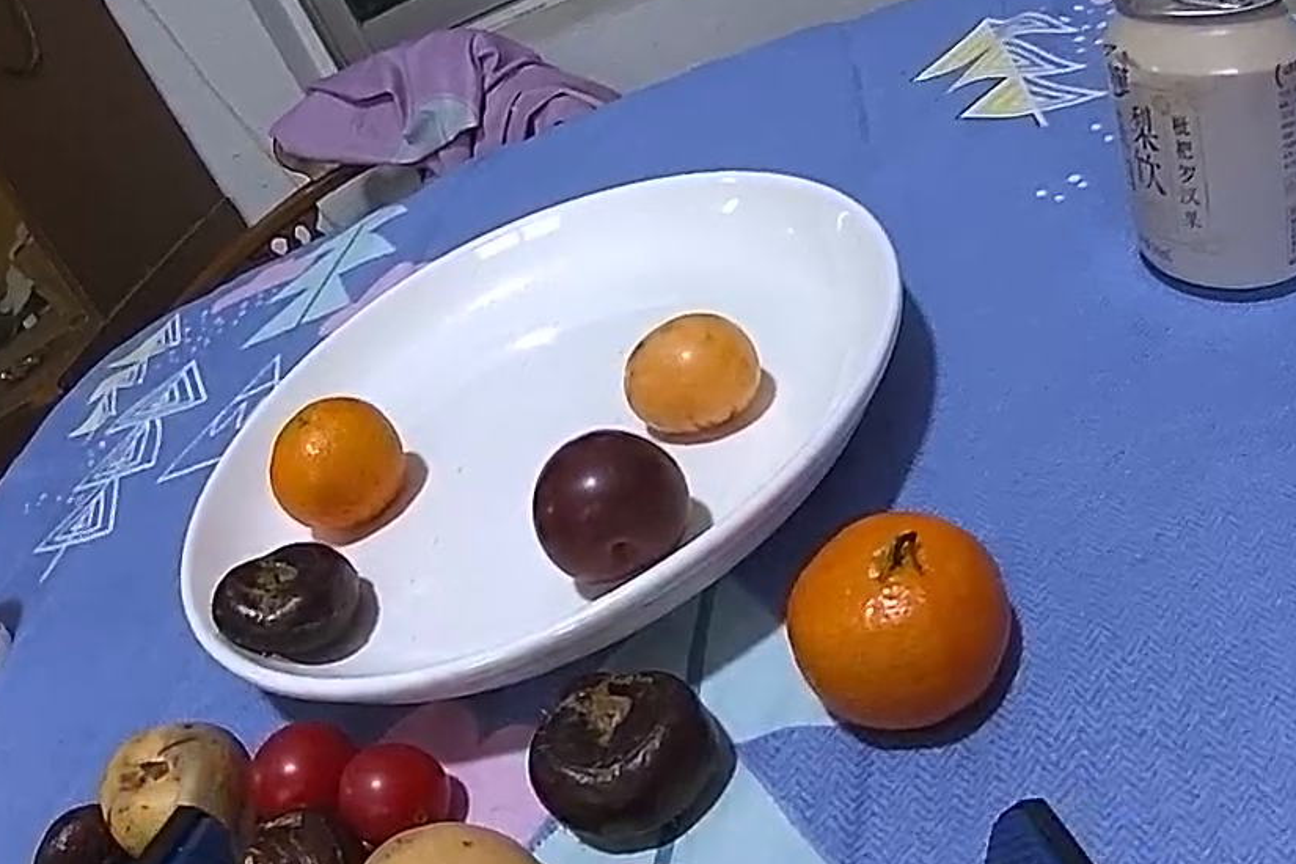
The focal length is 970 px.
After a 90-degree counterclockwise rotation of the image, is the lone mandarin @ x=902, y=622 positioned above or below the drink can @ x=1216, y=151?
below

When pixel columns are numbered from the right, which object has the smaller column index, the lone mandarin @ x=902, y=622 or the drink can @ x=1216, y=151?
the drink can

